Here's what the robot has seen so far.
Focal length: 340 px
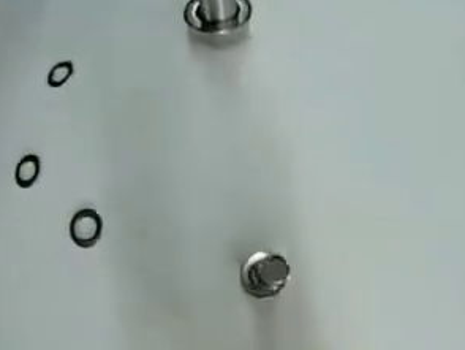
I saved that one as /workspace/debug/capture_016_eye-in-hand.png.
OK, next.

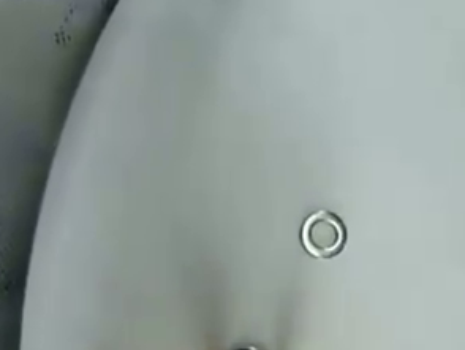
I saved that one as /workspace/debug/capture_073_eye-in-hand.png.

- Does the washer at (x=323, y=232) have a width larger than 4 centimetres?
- Nope
